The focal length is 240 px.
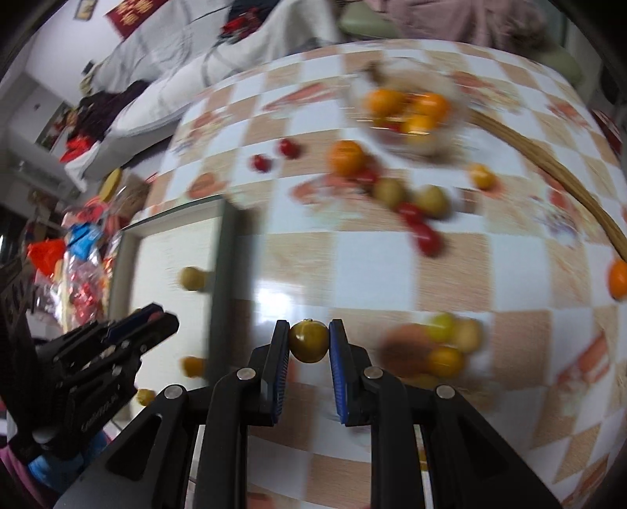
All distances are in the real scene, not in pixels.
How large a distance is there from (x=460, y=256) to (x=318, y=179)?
0.147 m

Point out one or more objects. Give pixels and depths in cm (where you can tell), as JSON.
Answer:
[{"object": "small olive-yellow round fruit", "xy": [309, 342], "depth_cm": 10.4}, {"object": "checkered tablecloth table", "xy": [372, 255], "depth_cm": 18.7}, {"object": "clear glass bowl", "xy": [415, 117]}]

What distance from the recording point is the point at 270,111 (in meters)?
0.282

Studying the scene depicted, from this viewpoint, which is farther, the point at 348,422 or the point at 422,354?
the point at 422,354

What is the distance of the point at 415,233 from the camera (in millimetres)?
163

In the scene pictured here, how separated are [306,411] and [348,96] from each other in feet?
0.947

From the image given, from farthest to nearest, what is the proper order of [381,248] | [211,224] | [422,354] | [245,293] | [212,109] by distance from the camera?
[212,109], [211,224], [245,293], [381,248], [422,354]

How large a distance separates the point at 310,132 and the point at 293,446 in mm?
319

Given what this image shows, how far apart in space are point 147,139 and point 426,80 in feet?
5.666

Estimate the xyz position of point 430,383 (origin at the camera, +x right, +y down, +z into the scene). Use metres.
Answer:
(0.086, 0.081, 0.138)

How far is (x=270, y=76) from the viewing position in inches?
12.14

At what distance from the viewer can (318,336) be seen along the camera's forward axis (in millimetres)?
105

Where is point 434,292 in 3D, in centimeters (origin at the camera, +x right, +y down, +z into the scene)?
(9.6, 1.9, 16.3)

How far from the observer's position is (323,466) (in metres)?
0.150

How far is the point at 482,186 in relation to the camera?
16.0 centimetres

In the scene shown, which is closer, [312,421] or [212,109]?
[312,421]

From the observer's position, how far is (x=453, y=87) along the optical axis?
0.169 m

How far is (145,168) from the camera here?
1.475 metres
